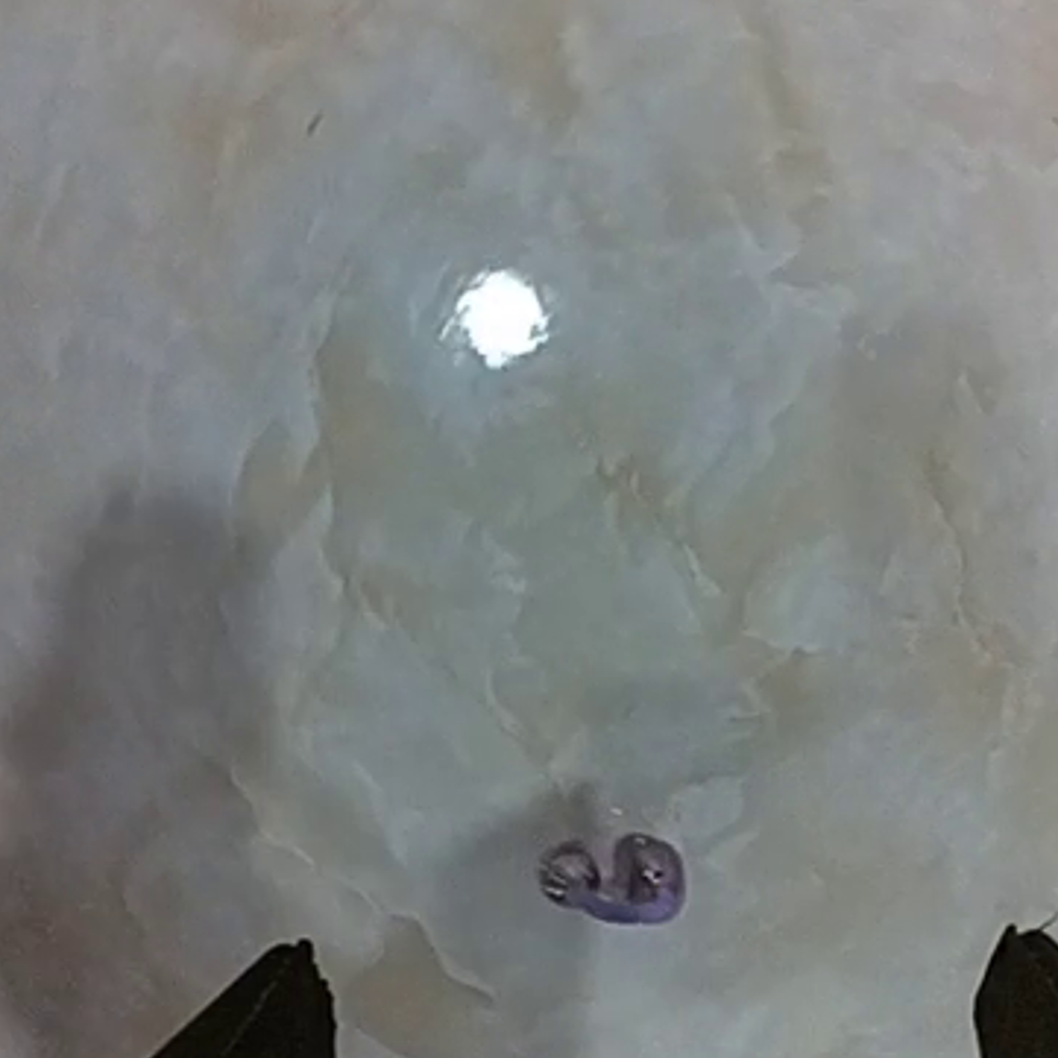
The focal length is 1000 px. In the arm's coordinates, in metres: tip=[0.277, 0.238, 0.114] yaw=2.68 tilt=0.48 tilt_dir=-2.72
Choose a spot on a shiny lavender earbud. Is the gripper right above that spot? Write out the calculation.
Shiny lavender earbud: pixel (646, 886)
Going straight down, the gripper lands at: (486, 716)
Gap right in the image ≈ 0.031 m
Gap up in the image ≈ -0.043 m
Image right, in the arm's axes = (cos(yaw), sin(yaw)) = (cos(2.68), sin(2.68)) = (-0.895, 0.445)
Image up, in the arm's axes = (-sin(yaw), cos(yaw)) = (-0.445, -0.895)
Move = gap right · image right + gap up · image up = 0.031 · (-0.895, 0.445) + (-0.043) · (-0.445, -0.895) = (-0.009, 0.052) m
Goal = tip + move = (0.277, 0.238) + (-0.009, 0.052) = (0.268, 0.290) m
Length of the move = √((-0.009)² + 0.052²) = 0.053 m
Lined up (within 0.02 m)? 0.053 ≥ 0.02, so no
